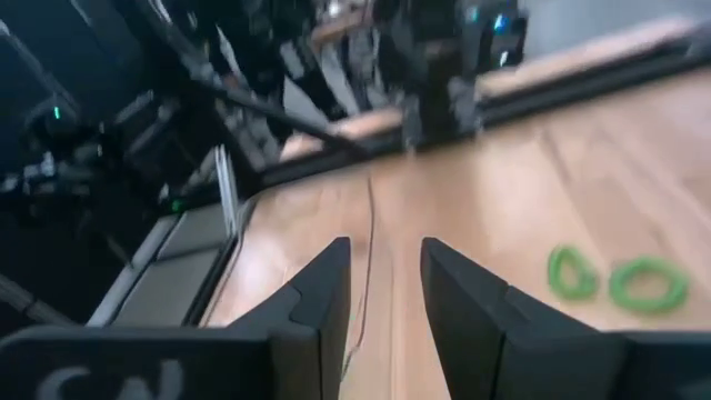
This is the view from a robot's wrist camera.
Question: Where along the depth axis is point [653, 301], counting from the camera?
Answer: 28.1 cm

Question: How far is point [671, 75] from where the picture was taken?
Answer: 48.6 cm

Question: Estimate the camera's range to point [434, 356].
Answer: 31.8 cm

